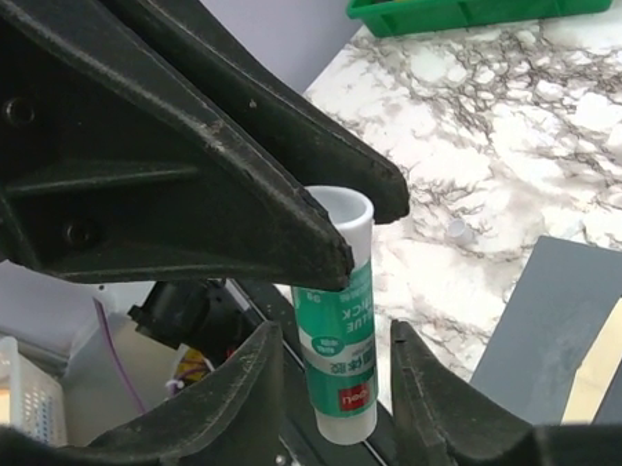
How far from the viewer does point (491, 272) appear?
19.81 inches

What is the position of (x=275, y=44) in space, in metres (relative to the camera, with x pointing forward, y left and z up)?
(0.853, 0.053, 0.287)

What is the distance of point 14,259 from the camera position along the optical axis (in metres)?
0.142

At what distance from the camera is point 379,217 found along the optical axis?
0.403ft

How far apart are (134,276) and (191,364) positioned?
0.597 meters

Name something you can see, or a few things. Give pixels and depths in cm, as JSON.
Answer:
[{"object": "letter strip", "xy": [604, 359], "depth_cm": 39.8}, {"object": "envelope", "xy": [552, 328], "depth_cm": 43.8}]

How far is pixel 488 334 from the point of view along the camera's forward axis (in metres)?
0.473

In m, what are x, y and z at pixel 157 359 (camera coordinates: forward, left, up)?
(0.739, 0.205, -0.170)

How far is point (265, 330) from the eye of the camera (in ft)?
0.443

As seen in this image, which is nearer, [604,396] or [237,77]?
[237,77]

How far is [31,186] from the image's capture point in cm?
12.7

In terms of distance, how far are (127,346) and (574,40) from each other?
70.6 centimetres

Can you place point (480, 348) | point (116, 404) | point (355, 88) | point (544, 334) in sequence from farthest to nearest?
1. point (355, 88)
2. point (116, 404)
3. point (480, 348)
4. point (544, 334)

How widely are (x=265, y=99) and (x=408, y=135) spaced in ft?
1.897

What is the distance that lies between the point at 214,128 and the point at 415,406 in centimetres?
6.3

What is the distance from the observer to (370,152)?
0.117 m

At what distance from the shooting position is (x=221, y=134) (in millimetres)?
107

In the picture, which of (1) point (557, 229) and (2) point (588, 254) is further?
(1) point (557, 229)
